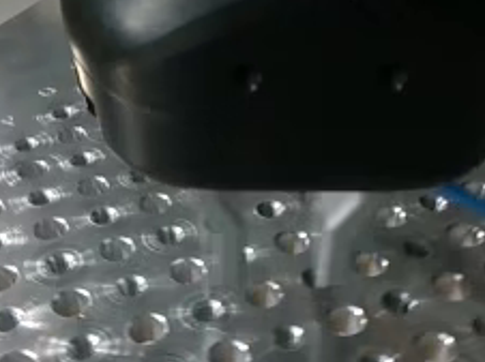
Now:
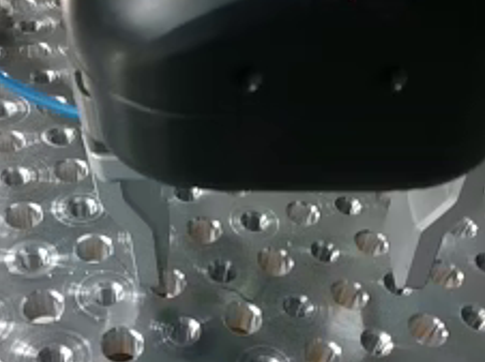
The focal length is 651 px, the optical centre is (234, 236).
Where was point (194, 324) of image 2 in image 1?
out of view
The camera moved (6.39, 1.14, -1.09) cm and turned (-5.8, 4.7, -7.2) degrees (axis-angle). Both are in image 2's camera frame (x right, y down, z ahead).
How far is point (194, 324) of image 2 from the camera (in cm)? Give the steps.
In image 1: out of view, so can't triangulate
Depth by eye ≈ 14.9 cm
